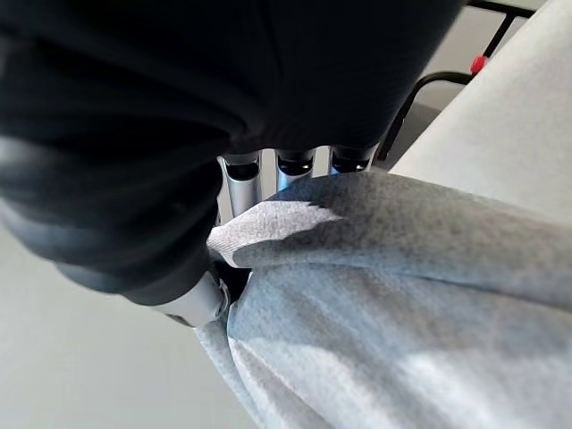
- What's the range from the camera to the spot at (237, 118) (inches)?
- 2.8 in
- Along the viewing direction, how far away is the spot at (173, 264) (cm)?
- 9.2 cm
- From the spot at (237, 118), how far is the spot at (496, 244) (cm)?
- 10.0 cm
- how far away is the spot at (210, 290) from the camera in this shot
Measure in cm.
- 11.6 cm
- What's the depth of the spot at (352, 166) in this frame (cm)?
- 11.2 cm
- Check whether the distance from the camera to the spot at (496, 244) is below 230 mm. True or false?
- true
